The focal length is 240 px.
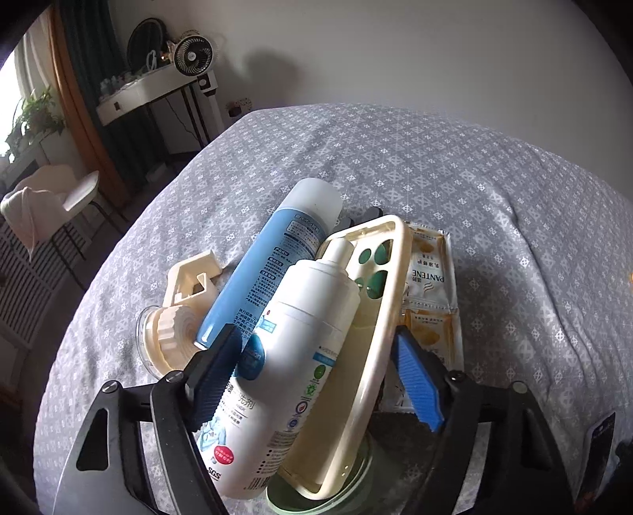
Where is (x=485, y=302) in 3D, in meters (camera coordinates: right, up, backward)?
(0.149, -0.033, -0.169)

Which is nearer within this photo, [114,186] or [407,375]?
[407,375]

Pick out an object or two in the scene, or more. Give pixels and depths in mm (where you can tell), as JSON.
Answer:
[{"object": "blue spray can", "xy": [273, 262], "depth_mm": 157}, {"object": "green round lid", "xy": [296, 503]}, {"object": "grey bedspread", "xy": [495, 190], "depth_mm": 243}, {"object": "white pump bottle", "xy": [293, 353], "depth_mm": 98}, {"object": "cream phone case", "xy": [356, 357], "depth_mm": 121}, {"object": "cream suction hook", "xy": [178, 313], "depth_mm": 144}]

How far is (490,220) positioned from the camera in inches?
8.85

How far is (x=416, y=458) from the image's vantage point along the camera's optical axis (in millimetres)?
111

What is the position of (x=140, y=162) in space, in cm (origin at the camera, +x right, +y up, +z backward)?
(-112.9, 66.6, -120.9)

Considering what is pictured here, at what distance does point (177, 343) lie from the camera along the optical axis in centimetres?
13.2

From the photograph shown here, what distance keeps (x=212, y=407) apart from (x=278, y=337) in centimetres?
4.2

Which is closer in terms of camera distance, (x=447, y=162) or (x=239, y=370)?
(x=239, y=370)

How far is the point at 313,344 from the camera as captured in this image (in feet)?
0.334

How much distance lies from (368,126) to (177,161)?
1.558m

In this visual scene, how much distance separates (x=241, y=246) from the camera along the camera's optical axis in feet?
0.782

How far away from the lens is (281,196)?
10.89 inches

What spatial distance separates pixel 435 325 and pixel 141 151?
69.88 inches

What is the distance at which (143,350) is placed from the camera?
0.490 ft

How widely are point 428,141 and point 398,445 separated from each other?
40.0 centimetres

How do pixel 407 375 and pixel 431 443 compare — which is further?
pixel 431 443

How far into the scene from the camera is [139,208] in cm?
116.3
